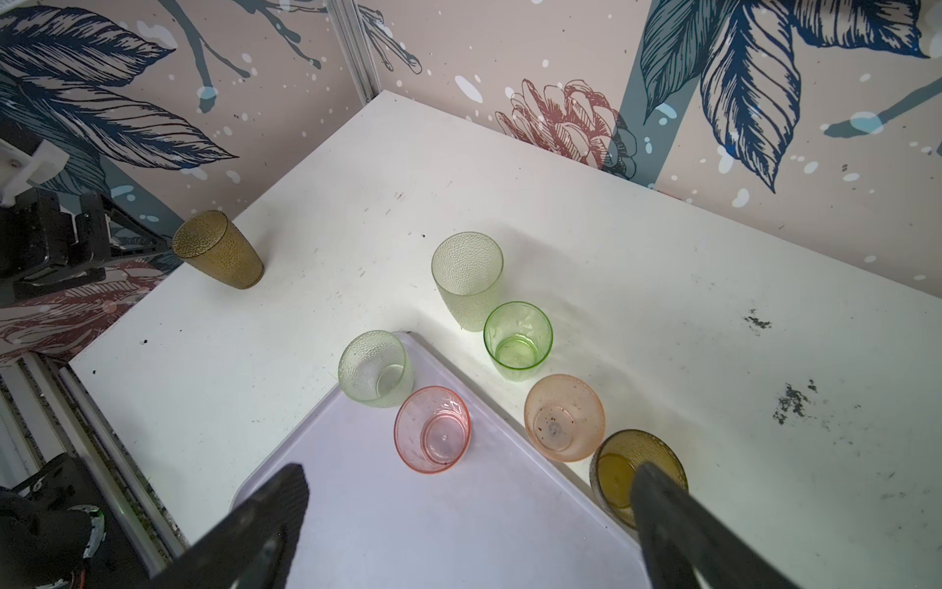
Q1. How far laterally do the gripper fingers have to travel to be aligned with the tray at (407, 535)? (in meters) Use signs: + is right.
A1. -0.062

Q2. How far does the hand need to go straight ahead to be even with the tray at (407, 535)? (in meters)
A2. 0.137

